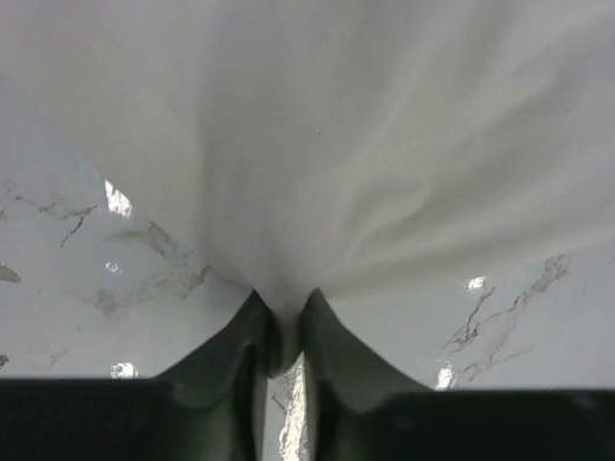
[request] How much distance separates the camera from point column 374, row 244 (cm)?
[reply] 14.8 centimeters
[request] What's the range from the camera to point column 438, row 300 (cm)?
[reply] 16.2 centimeters
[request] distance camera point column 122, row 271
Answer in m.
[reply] 0.140 meters
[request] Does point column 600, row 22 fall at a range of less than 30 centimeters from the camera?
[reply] Yes
